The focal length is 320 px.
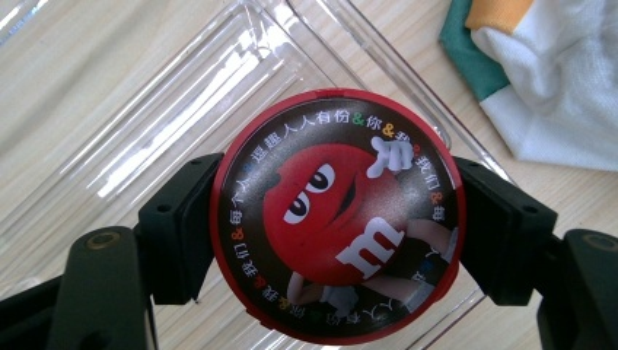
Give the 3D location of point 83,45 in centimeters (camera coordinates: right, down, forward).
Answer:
(-12.4, -7.1, 17.2)

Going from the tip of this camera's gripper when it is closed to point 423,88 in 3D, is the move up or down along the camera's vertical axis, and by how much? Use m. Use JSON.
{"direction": "up", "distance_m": 0.048}

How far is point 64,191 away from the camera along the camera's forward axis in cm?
17.4

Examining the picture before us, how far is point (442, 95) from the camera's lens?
0.546ft

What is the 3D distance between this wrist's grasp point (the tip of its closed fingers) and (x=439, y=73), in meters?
0.098

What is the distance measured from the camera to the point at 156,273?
0.072 metres

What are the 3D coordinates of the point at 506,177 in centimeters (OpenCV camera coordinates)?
(10.4, 0.1, 16.5)

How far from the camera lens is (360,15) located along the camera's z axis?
16.6 cm

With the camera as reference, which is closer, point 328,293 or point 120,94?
point 328,293

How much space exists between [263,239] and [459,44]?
0.139 meters

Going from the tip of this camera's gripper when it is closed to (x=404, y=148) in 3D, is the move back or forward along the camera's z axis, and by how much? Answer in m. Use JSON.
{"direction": "back", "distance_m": 0.034}

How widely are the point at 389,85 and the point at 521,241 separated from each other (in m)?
0.115

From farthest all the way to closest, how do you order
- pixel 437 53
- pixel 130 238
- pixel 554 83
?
1. pixel 437 53
2. pixel 554 83
3. pixel 130 238

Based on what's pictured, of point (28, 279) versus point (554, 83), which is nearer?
point (554, 83)

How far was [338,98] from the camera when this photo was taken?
0.252 feet

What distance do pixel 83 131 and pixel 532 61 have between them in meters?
0.219

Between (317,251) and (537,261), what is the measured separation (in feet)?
0.168

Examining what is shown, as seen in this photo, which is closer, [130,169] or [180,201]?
[180,201]

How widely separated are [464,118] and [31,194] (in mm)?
240

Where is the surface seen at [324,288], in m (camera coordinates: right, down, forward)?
(0.004, 0.029, 0.081)

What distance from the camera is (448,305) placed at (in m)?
0.170

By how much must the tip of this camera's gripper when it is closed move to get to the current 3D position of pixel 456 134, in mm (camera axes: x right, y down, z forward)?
(68, -23, 55)

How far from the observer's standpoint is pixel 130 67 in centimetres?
17.2

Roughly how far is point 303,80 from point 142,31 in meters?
0.093

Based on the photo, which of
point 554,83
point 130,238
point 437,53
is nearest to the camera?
point 130,238

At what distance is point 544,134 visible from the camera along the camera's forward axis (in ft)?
0.493

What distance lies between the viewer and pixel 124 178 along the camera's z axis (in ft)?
0.569
